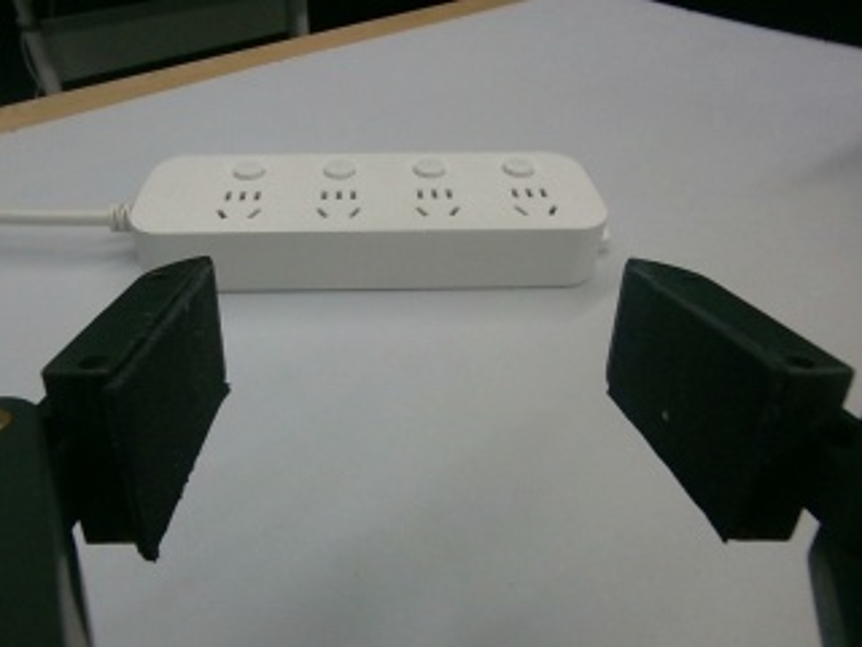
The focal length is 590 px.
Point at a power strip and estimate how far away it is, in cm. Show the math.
Position in the image: (365, 219)
Edges: (127, 224), (604, 218)
Span in pixels = √((604 − 127)² + (224 − 218)²) = 477 px
Actual span ≈ 20.1 cm
Distance from the camera = focal length × actual span / span in pixels = 590 × 20.1 / 477 = 24.9 cm
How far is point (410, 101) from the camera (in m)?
0.417
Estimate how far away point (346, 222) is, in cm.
24.6
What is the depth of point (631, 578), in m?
0.166
